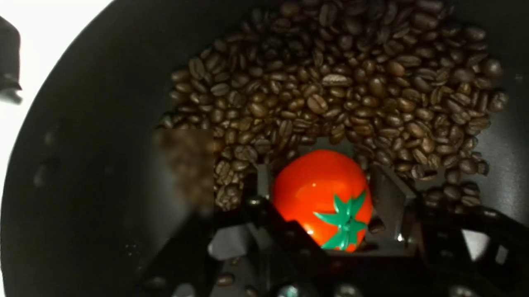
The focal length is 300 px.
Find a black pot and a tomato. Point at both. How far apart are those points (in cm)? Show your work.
Black pot: at (91, 220), depth ≈ 15.3 cm
Tomato: at (322, 195), depth ≈ 14.4 cm
Offset across the image ≈ 11.6 cm
Depth offset = 15.3 - 14.4 = 0.9 cm
Total distance = √(offset across the image² + depth offset²) = √(11.6² + 0.9²) = 11.6 cm
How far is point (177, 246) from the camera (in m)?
0.096
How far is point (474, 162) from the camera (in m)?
0.174
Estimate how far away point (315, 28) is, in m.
0.157
